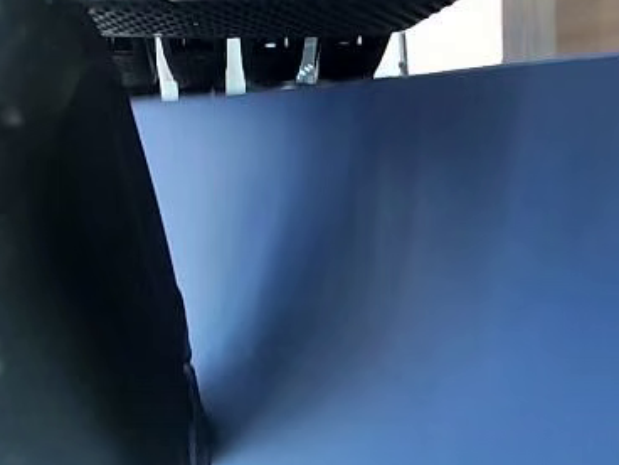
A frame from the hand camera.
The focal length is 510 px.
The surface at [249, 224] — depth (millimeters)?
102

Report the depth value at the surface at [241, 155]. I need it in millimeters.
100

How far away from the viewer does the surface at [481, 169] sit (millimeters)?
103

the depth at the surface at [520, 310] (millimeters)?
106

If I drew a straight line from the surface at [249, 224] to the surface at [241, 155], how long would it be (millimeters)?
14

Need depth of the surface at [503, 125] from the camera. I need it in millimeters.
102

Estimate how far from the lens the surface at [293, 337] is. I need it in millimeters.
104

